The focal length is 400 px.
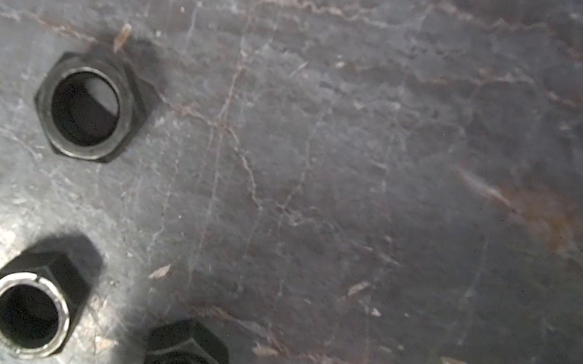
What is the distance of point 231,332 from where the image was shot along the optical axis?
103 millimetres

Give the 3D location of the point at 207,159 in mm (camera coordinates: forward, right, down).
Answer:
(94, -20, -5)

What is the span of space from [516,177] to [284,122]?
0.055 m

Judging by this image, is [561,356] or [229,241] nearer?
[229,241]

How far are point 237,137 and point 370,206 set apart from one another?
0.117 ft

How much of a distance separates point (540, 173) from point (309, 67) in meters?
0.058

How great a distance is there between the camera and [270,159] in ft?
0.319

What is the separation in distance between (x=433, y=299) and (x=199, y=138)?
0.225 ft

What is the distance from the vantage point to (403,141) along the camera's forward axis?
103 mm

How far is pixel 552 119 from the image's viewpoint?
0.358 feet

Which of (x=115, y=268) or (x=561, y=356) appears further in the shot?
(x=561, y=356)

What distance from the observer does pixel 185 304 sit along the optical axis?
9.9 cm

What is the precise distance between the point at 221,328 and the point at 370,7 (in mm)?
79

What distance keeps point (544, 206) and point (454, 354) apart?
0.039 metres

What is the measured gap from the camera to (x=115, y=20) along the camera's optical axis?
84 mm

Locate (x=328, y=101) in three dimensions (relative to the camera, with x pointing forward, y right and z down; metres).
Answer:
(0.098, 0.007, -0.017)

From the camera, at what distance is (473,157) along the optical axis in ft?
0.351

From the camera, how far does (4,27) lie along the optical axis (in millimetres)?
79

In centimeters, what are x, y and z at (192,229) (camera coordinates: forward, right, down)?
(9.6, -2.5, 1.1)

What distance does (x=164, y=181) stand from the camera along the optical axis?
93mm
